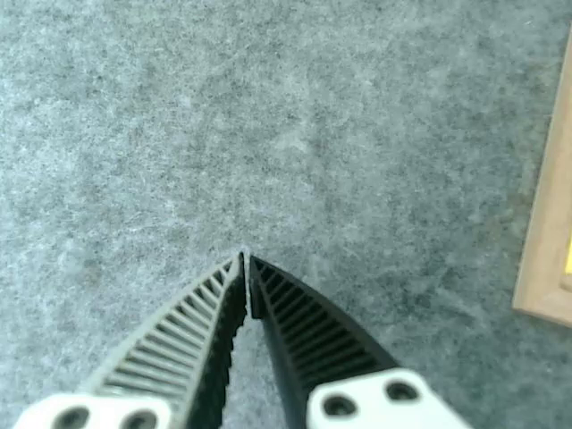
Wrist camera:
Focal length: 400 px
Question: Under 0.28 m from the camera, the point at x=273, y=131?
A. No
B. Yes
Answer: B

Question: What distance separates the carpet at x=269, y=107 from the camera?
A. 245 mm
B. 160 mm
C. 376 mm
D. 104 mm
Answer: B

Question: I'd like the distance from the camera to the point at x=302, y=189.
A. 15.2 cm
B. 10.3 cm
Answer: A

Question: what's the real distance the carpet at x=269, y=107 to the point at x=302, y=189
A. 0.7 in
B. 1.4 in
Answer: B

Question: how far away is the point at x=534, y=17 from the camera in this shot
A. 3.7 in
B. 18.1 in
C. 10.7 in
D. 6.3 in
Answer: D

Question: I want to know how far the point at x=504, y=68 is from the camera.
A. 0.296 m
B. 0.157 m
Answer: B

